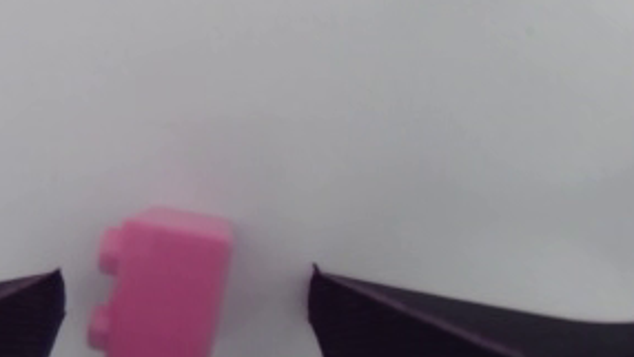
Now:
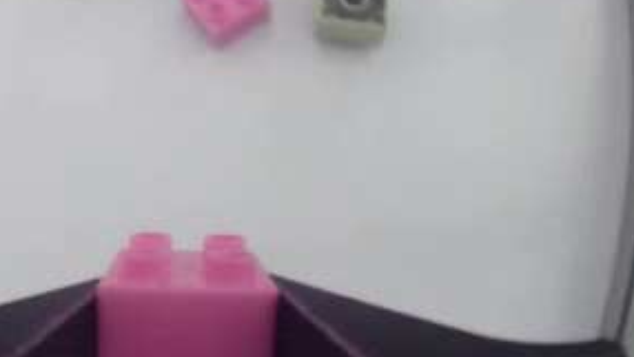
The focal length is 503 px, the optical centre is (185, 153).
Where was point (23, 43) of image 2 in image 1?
out of view
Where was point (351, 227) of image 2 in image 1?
out of view
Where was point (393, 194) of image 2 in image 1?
out of view
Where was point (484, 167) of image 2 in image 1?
out of view
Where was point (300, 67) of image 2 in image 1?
out of view
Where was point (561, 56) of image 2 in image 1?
out of view
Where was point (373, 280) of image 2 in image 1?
out of view
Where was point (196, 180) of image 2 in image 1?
out of view
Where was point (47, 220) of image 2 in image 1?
out of view
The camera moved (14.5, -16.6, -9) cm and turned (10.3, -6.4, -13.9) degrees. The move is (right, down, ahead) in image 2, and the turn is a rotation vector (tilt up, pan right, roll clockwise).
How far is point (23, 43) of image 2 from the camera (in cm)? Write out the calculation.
In image 1: out of view, so can't triangulate
Depth ≈ 25.8 cm
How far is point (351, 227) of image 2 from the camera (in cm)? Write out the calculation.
In image 1: out of view, so can't triangulate
Depth ≈ 20.6 cm
